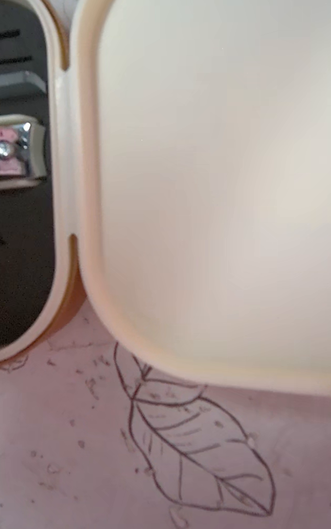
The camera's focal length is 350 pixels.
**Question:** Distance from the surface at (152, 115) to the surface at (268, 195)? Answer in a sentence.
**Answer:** The real-world distance between the surface at (268, 195) and the surface at (152, 115) is approximately 3.1 cm.

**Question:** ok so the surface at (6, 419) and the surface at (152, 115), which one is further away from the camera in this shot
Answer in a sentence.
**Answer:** Between the surface at (6, 419) and the surface at (152, 115), the more distant from the lens is the surface at (6, 419).

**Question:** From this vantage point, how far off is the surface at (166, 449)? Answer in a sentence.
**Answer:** In camera coordinates, the surface at (166, 449) has a depth of 10.4 cm.

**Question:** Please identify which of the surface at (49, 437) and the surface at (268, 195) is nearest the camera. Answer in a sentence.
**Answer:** Of the surface at (268, 195) and the surface at (49, 437), the one nearer the lens is the surface at (268, 195).

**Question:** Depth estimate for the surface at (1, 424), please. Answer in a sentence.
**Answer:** The surface at (1, 424) has a depth from the camera of 10.9 cm.

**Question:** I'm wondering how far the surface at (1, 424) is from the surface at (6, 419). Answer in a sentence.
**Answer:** As the crow flies, the surface at (6, 419) to the surface at (1, 424) is 0.2 cm.

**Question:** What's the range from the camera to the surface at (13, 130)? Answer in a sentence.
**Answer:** The distance between the lens and the surface at (13, 130) is 8.6 cm.

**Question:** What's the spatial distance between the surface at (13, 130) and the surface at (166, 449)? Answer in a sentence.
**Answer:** The surface at (13, 130) and the surface at (166, 449) are 9.6 cm apart.

